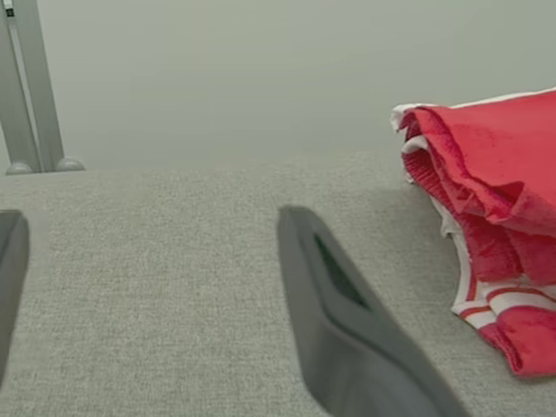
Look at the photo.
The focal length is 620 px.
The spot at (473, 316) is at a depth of 0.321 m.
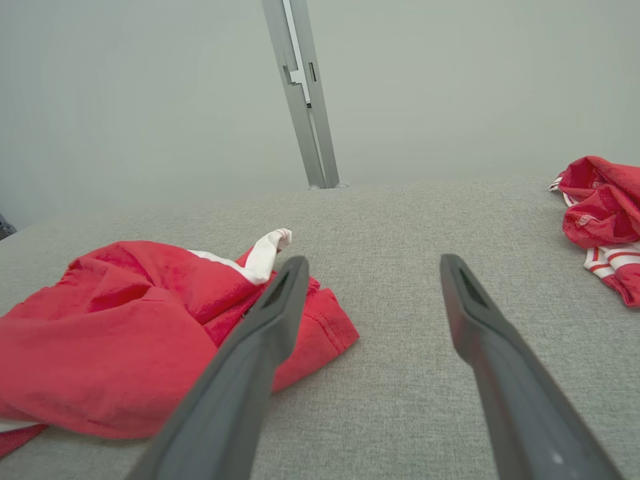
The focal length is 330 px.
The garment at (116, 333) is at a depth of 0.209 m.
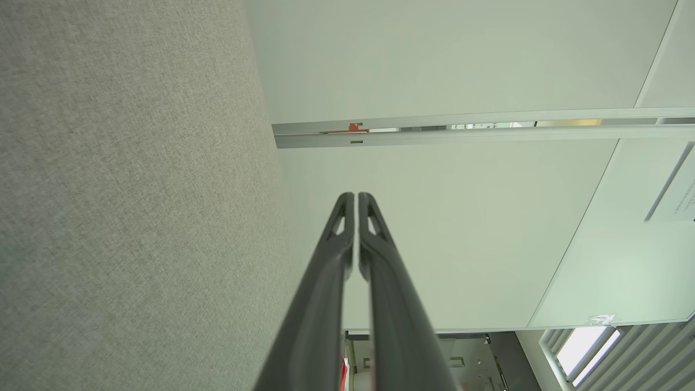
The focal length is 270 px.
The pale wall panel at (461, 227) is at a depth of 0.895 m.
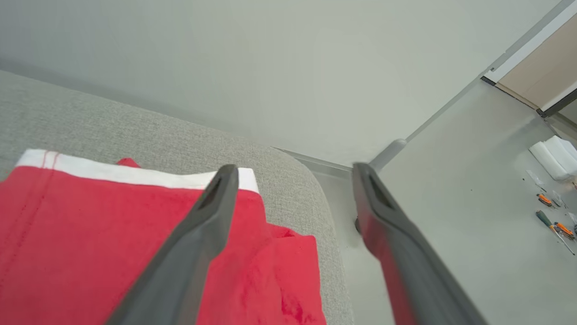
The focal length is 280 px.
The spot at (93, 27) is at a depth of 0.472 m.
